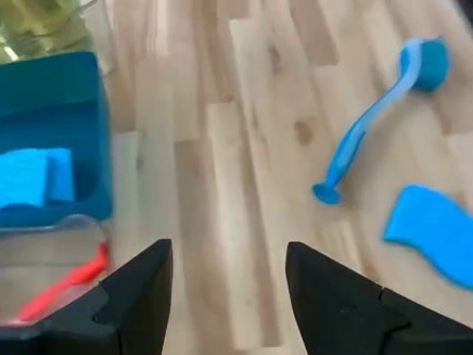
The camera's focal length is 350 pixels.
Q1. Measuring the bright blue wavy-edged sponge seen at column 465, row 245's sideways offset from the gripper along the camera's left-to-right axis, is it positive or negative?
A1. Positive

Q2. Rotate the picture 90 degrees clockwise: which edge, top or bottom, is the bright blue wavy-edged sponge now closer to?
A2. Bottom

